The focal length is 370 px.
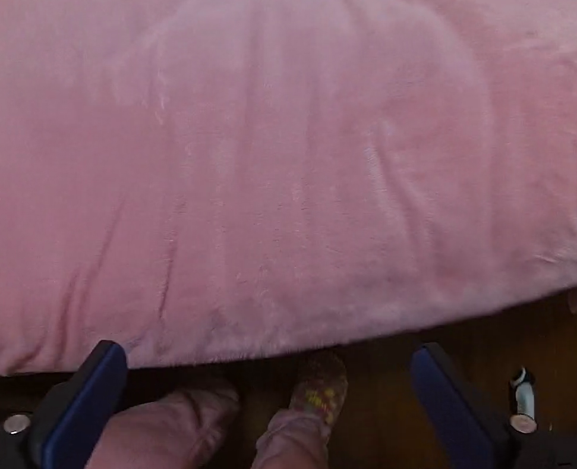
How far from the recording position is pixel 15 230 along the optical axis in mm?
349

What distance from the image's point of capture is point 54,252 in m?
0.345

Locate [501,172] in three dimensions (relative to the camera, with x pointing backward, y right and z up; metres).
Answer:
(-0.340, 0.230, 0.065)

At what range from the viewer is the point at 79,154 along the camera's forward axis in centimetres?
36.4

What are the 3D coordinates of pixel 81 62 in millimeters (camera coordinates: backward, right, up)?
(-379, -265, 225)

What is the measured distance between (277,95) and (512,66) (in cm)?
30.1

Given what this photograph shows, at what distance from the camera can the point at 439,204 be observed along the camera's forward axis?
0.341m

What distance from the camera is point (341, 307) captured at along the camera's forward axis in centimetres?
33.3

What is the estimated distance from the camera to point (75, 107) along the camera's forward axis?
0.372 meters

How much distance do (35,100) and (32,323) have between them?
29.0 centimetres

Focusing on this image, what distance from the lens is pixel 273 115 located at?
1.186 ft

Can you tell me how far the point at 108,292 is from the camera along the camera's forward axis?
0.340 meters

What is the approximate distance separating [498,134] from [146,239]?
39.7 centimetres

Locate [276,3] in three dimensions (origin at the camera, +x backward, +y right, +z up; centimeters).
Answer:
(-37.8, -1.0, 27.9)

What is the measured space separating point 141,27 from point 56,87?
0.137 m

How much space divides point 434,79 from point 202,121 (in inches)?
10.24

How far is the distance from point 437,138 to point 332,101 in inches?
4.59

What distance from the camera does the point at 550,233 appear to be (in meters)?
0.328
